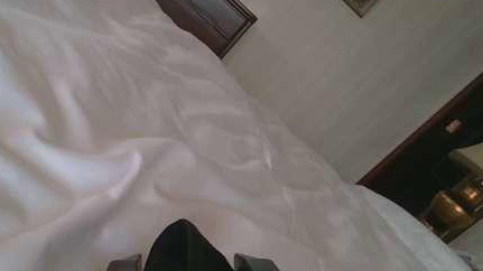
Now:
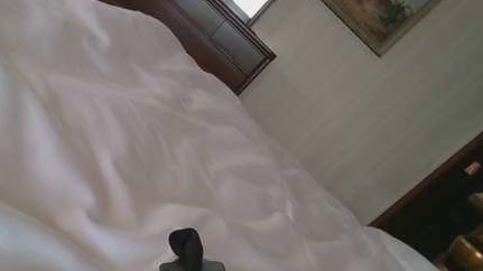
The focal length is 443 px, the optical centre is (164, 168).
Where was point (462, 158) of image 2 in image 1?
[444, 115]
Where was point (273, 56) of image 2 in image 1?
[255, 19]
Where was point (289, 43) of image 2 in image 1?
[270, 5]
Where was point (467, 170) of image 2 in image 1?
[448, 128]
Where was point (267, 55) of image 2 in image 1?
[248, 17]
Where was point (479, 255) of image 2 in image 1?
[459, 210]
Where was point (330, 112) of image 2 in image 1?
[313, 75]
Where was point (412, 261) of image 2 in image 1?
[394, 214]
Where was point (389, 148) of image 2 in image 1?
[372, 109]
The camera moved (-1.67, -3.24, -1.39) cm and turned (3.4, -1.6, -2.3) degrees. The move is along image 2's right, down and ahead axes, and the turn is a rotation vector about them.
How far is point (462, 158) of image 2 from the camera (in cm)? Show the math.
Match in image 1: (444, 115)
Lens distortion: small
Corrected for the turn = (444, 115) rotated by (-3.4, 1.6, 2.3) degrees = (462, 152)
Disparity in y = 152 − 158 = -6 px, too small to triangulate
Depth by eye ≈ 324.3 cm
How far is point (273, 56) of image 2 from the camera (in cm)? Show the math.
Match in image 1: (255, 19)
Lens distortion: small
Corrected for the turn = (255, 19) rotated by (-3.4, 1.6, 2.3) degrees = (272, 51)
Disparity in y = 51 − 56 = -5 px, too small to triangulate
Depth by eye ≈ 287.6 cm
